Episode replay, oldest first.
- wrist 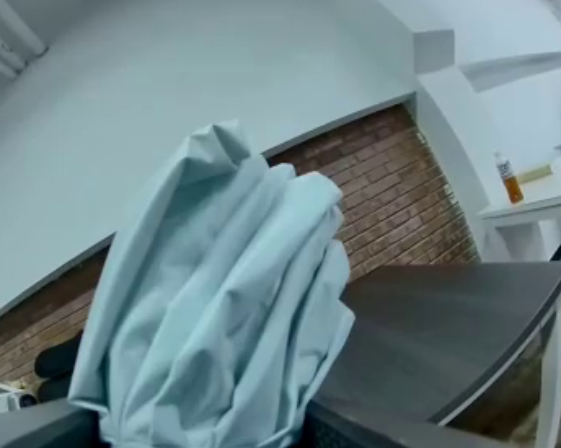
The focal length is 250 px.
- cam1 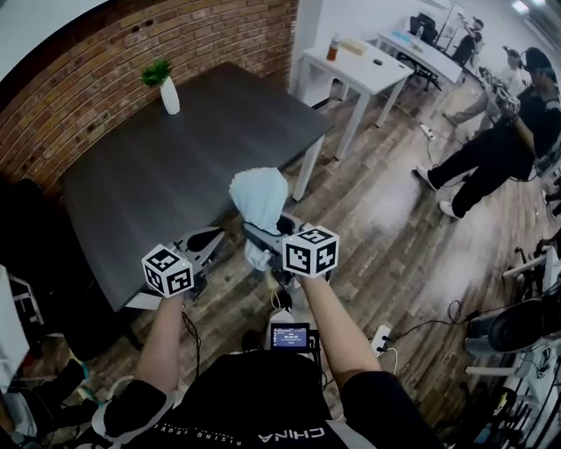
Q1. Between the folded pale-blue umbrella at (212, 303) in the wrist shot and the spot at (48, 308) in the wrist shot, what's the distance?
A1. About 143.4 centimetres

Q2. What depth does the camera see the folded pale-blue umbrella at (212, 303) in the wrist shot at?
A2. About 4.9 centimetres

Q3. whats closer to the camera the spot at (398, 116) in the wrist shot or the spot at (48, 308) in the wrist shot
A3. The spot at (48, 308) in the wrist shot

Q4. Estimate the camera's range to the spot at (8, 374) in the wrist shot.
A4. About 66.9 centimetres

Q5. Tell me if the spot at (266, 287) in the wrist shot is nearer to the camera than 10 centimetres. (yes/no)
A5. Yes

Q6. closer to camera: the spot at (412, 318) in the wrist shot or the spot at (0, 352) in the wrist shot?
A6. The spot at (412, 318) in the wrist shot

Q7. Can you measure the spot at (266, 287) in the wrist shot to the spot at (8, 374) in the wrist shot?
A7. About 183.4 centimetres

